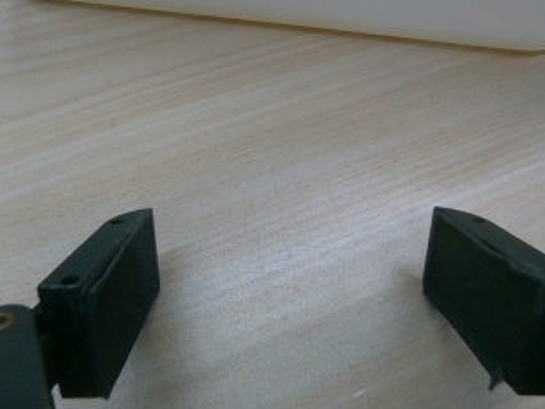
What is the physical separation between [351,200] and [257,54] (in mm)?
76

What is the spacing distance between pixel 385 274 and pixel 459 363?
0.03 metres

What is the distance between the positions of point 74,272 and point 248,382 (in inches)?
2.07

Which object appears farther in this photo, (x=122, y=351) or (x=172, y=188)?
(x=172, y=188)

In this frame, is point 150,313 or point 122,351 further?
point 150,313

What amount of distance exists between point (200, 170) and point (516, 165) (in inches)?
4.28

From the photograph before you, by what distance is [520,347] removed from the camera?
0.203 feet

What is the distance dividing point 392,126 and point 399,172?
21 mm

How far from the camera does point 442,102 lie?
5.66 inches

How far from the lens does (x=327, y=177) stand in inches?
4.91

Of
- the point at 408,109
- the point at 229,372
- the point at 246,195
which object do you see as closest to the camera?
the point at 229,372

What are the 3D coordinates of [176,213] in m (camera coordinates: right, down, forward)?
(-0.030, 0.003, 0.116)

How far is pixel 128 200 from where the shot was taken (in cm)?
11.8

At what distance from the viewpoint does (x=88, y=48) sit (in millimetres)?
153

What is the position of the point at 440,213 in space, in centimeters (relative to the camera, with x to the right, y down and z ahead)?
(3.9, 0.2, 8.7)

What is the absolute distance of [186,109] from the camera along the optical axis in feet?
0.45

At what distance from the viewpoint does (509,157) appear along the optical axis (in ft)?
0.43

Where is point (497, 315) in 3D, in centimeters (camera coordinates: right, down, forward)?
(4.0, 2.0, 6.7)

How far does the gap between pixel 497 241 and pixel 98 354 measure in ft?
0.25

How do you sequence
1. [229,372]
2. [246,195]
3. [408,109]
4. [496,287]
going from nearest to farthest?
[496,287]
[229,372]
[246,195]
[408,109]

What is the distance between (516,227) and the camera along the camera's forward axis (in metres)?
0.12

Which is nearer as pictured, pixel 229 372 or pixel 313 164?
pixel 229 372

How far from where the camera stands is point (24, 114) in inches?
5.30
